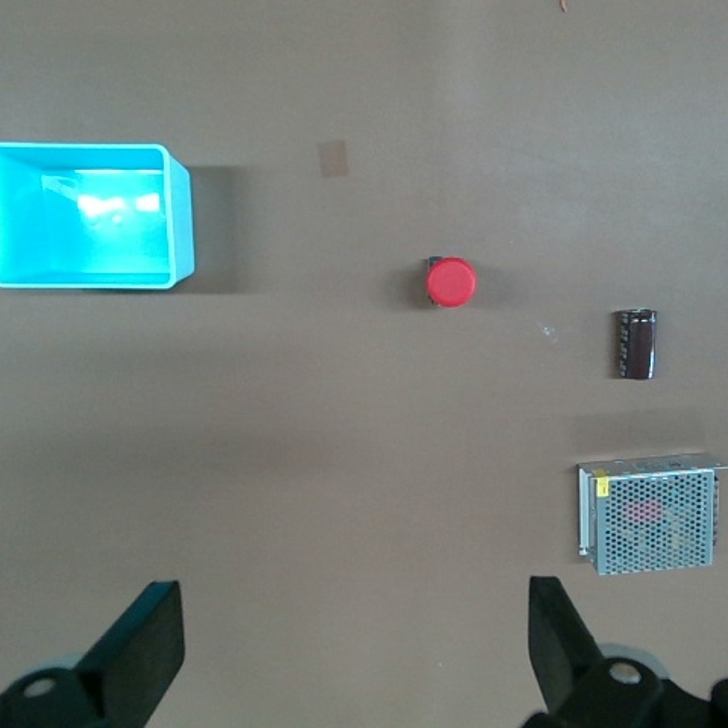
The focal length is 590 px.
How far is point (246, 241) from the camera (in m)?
0.519
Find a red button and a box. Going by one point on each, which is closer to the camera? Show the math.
Red button: pixel (449, 281), depth: about 45.4 cm
Box: pixel (79, 216), depth: about 51.1 cm
Comparison: 45.4 < 51.1
Closer: red button
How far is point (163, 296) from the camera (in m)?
0.527
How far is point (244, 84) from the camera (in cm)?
49.4
